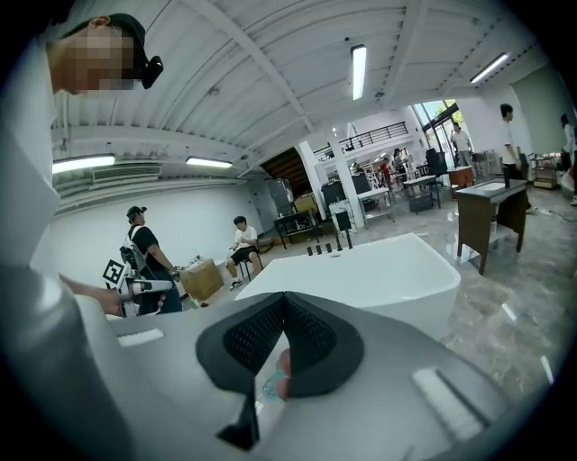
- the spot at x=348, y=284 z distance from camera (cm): 86.6
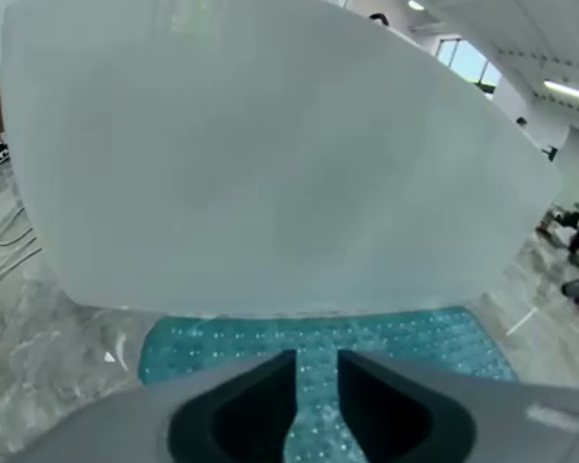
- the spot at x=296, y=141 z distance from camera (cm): 33.0
